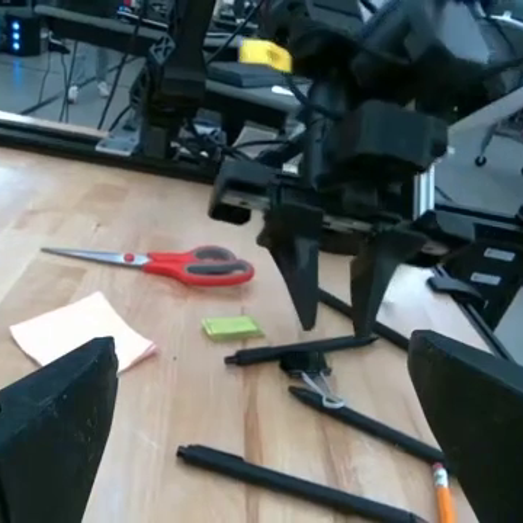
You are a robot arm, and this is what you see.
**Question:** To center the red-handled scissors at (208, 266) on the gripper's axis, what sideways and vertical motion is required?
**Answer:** It's 2.0 cm left and 9.4 cm down.

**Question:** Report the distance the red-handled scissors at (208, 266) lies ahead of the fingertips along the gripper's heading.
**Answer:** Close to 31.4 cm.

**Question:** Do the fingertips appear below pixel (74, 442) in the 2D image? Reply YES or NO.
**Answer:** NO.

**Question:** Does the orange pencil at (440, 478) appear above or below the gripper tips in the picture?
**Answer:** The orange pencil at (440, 478) appears below the gripper tips in the picture.

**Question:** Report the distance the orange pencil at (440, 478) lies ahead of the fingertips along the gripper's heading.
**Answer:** Close to 12.2 cm.

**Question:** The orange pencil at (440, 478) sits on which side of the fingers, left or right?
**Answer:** Right, judging by the image.

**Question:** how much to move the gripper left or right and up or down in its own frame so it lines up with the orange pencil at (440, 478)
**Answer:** You'd move 12.3 cm right and 15.8 cm down.

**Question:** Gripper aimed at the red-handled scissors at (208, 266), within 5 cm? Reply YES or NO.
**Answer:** NO

